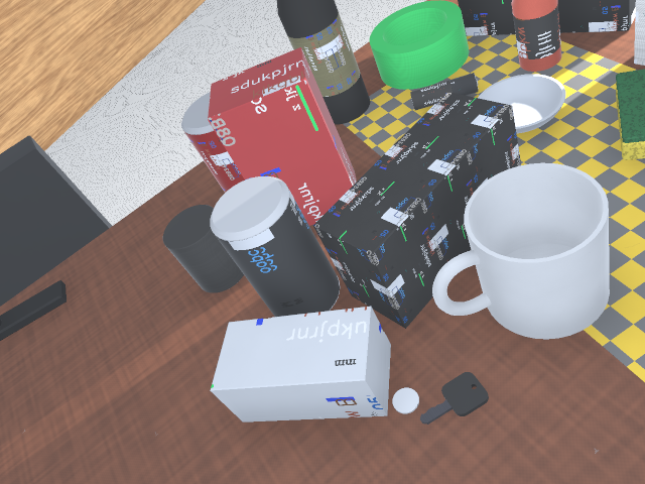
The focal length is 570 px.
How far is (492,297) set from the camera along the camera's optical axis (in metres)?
0.40

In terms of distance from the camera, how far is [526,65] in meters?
0.60

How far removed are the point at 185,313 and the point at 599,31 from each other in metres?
0.52

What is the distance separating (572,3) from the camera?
59.8 centimetres

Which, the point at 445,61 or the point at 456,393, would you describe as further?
the point at 445,61

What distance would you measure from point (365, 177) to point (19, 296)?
1.544ft

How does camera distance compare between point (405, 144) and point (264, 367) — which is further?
point (405, 144)

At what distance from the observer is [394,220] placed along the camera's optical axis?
39.8cm

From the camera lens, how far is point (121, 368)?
1.748 ft

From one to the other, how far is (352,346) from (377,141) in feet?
0.97

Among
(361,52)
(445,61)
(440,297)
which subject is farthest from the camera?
(361,52)

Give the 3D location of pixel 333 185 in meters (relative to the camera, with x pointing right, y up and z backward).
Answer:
(0.010, 0.054, -0.535)

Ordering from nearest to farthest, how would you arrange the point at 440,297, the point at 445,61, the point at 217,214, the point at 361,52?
the point at 440,297 < the point at 217,214 < the point at 445,61 < the point at 361,52

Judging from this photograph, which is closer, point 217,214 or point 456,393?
point 456,393

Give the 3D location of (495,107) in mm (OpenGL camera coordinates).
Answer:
(134, 104, -439)

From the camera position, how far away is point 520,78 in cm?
57.3

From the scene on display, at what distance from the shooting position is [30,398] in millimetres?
550

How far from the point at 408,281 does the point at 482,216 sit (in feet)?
0.24

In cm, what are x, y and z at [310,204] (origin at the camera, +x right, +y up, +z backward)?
(-1.1, 3.7, -54.9)

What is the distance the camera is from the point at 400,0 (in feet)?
8.00

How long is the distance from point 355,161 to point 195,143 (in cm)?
16.9

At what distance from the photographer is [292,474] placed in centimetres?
40.2

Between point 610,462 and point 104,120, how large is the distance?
9.109ft
